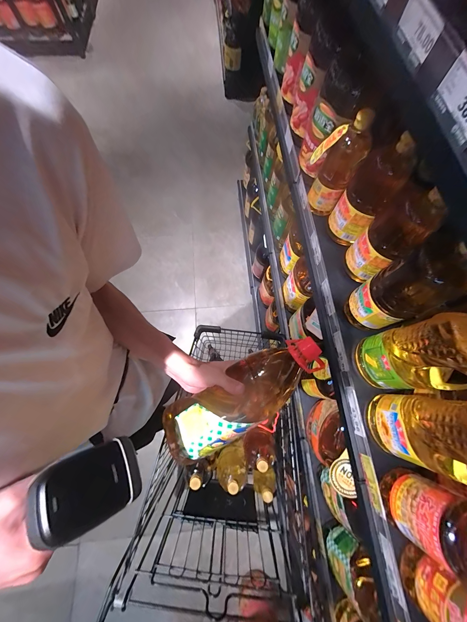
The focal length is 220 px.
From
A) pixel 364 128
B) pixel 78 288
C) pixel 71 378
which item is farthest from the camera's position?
pixel 364 128

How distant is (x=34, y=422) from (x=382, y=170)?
69.1cm

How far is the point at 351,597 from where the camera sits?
56.8 centimetres

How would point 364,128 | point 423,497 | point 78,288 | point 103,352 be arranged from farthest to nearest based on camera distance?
1. point 364,128
2. point 423,497
3. point 103,352
4. point 78,288

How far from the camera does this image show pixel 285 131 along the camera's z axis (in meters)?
0.74

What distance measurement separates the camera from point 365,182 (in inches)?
20.24

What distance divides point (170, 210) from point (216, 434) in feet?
5.60

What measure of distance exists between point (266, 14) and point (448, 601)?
1.61 meters

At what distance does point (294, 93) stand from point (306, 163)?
0.796 ft

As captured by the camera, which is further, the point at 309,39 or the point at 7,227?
the point at 309,39

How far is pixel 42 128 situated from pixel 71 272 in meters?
0.11

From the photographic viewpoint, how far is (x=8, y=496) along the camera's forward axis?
20.9 centimetres

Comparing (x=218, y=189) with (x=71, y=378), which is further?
(x=218, y=189)

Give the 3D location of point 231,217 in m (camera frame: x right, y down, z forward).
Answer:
(-0.013, -0.701, 1.685)

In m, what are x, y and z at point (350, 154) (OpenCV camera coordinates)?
(0.259, -0.348, 0.499)

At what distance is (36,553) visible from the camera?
203 mm

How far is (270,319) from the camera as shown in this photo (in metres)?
1.16

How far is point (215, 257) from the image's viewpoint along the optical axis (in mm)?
1585

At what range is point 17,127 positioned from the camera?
0.15m

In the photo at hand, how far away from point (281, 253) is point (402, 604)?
38.06 inches

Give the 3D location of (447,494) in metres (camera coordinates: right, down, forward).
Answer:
(0.339, 0.291, 0.356)

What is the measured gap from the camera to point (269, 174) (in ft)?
3.51

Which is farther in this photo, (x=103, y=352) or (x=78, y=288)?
(x=103, y=352)
